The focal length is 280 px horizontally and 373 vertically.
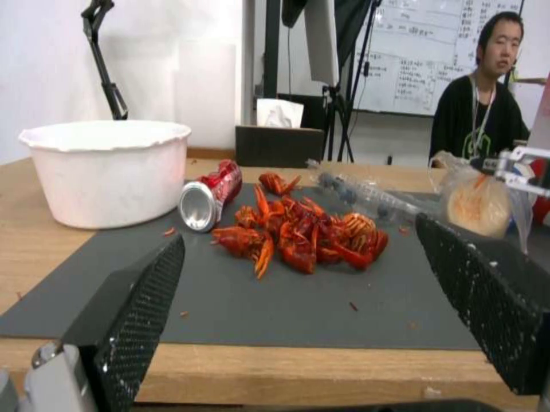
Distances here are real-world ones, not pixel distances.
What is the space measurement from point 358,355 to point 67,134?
0.511m

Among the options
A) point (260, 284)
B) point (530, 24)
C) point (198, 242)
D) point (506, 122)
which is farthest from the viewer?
point (530, 24)

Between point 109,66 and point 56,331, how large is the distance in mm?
700

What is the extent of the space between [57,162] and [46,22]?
1.946 ft

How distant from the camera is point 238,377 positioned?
0.677 ft

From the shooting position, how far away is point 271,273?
320mm

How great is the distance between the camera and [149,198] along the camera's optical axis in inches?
15.67

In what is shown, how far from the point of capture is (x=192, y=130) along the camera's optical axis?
2.533 ft

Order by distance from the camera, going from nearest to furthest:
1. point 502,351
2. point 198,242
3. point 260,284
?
point 502,351, point 260,284, point 198,242

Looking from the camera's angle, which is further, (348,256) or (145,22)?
(145,22)

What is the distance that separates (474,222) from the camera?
15.71 inches

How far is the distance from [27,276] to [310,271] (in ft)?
0.995

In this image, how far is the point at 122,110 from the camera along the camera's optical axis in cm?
65.2

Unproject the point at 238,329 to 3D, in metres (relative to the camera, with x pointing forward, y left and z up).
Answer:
(0.244, 0.032, -0.079)

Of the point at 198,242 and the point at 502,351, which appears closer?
the point at 502,351

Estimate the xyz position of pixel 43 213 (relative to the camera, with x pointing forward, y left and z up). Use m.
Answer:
(0.419, 0.351, -0.005)

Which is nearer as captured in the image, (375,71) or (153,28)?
(153,28)

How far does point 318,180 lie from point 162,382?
1.414 ft

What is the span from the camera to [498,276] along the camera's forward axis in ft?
0.253

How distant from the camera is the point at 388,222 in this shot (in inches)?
18.25

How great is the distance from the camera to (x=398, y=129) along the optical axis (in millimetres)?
2770

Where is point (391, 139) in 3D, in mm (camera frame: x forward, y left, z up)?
(2795, -1163, 519)

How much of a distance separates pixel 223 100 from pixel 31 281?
557 mm
